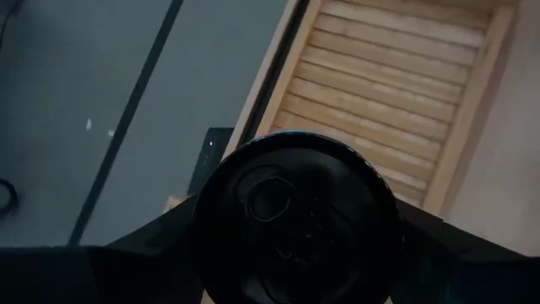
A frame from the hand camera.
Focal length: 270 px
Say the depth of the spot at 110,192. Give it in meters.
1.401

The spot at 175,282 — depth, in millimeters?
64

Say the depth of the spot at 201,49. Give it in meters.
1.415

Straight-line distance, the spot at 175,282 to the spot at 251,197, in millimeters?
27

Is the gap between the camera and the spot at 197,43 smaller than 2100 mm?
yep

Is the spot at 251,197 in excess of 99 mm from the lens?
nope

